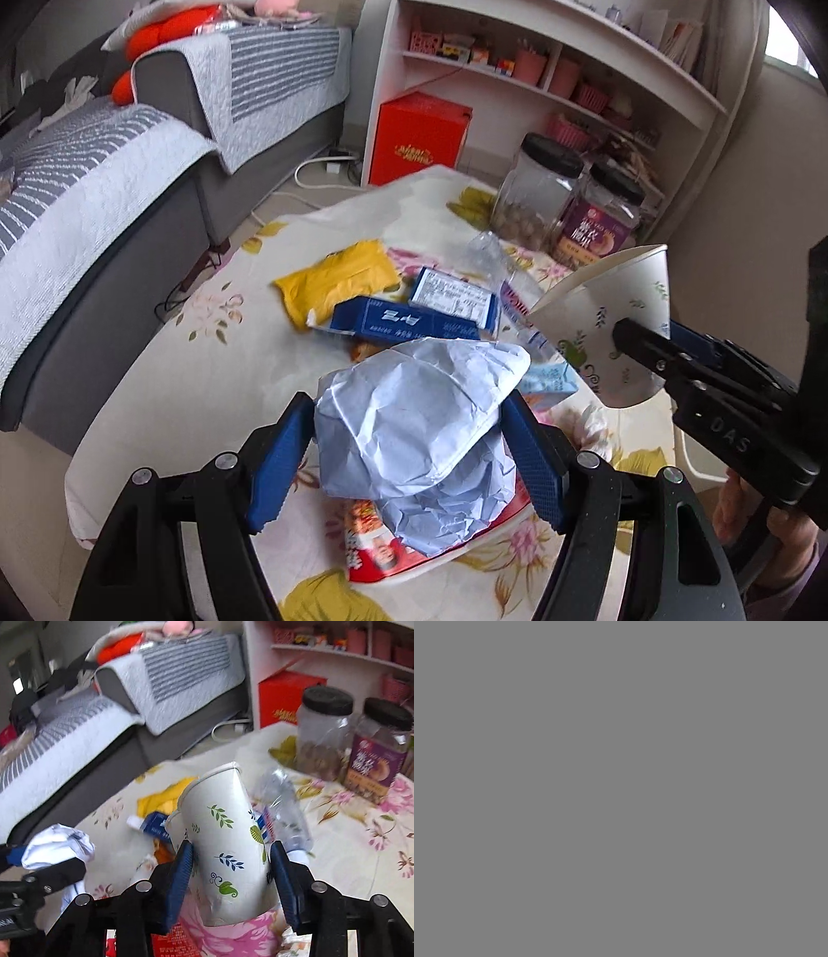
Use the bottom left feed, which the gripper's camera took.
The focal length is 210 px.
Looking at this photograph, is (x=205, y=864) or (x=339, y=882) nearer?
(x=205, y=864)

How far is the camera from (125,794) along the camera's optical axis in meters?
0.447

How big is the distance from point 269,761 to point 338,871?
26.9 centimetres

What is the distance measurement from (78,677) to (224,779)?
2.434 metres

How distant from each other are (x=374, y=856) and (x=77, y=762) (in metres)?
0.703

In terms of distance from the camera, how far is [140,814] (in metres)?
0.382

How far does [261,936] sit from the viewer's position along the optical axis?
196 millimetres

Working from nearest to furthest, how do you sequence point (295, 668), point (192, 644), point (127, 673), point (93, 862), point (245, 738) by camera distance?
1. point (93, 862)
2. point (245, 738)
3. point (127, 673)
4. point (192, 644)
5. point (295, 668)

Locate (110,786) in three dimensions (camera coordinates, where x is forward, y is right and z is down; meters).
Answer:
(0.694, -0.343, -0.010)

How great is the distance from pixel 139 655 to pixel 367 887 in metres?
0.848

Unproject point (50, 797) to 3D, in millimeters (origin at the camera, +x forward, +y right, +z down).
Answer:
(492, -456, 22)

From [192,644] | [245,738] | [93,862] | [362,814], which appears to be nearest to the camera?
[362,814]

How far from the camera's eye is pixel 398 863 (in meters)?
0.200

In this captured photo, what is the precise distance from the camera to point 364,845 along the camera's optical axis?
24.2 cm

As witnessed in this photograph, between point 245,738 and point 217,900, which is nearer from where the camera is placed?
point 217,900

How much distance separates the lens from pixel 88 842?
0.455 ft

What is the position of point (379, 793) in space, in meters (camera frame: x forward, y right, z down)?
(0.272, 0.289, 0.007)

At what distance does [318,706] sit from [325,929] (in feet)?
1.048

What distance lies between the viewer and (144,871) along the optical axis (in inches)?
10.17

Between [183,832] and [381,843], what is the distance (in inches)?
11.62

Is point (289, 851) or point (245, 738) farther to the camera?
point (245, 738)

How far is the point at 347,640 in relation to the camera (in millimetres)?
625

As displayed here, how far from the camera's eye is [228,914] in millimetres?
94
